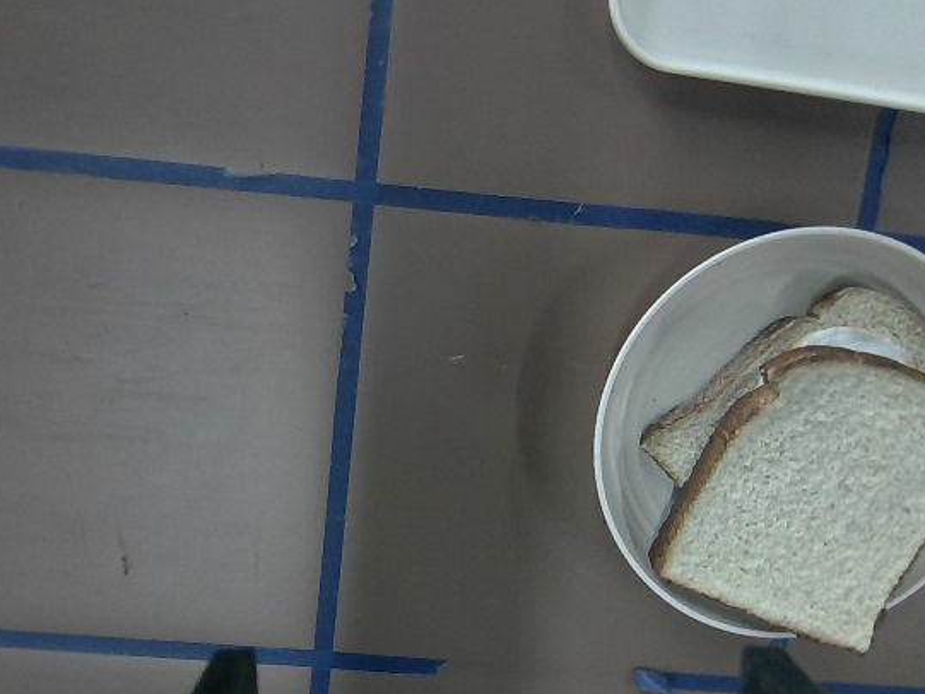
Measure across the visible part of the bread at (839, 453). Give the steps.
Actual size ≈ 13.5 cm
Edges: (753, 613), (890, 361)
Size in the image = sqrt((890 - 753)^2 + (613 - 361)^2) = 287 px
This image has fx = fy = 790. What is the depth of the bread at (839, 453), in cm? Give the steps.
Depth = focal length * actual size / size in the image = 790 * 13.5 / 287 = 37.2 cm
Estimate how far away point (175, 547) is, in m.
0.40
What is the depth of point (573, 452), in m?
0.40
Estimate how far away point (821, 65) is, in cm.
36.3
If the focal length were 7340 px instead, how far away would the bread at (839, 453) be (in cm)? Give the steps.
Depth = focal length * actual size / size in the image = 7340 * 13.5 / 287 = 345.3 cm
